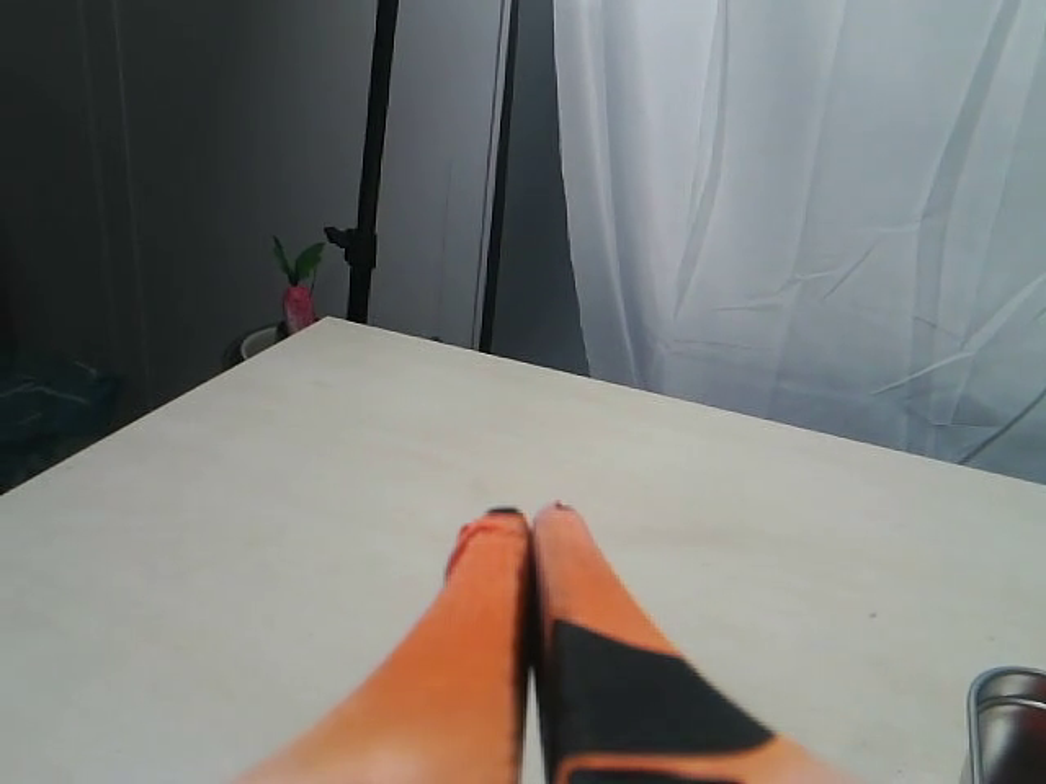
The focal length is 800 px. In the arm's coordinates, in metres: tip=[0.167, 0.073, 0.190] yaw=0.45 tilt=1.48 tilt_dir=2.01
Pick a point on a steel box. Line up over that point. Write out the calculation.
Steel box: at (1005, 719)
Where the gripper would land: below the picture
Offset right in the picture ≈ 0.226 m
Offset up in the picture ≈ 0.142 m
Picture right, in the arm's axes = (cos(yaw), sin(yaw)) = (cos(0.45), sin(0.45)) = (0.900, 0.435)
Picture up, in the arm's axes = (-sin(yaw), cos(yaw)) = (-0.435, 0.900)
Move = offset right * picture right + offset up * picture up = 0.226 * (0.900, 0.435) + 0.142 * (-0.435, 0.900) = (0.142, 0.226) m
New position = tip + move = (0.167, 0.073) + (0.142, 0.226) = (0.309, 0.299) m
Length of the move = sqrt(0.142^2 + 0.226^2) = 0.267 m
Lined up to begin with (within 0.02 m)? 0.267 >= 0.02, so no
